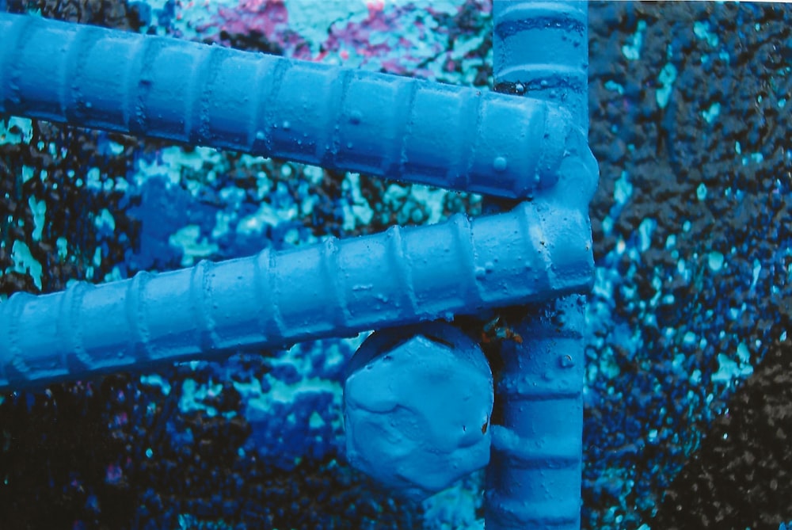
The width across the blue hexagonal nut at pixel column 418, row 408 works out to 0.02 metres.
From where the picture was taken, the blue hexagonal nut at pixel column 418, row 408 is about 0.12 metres away.
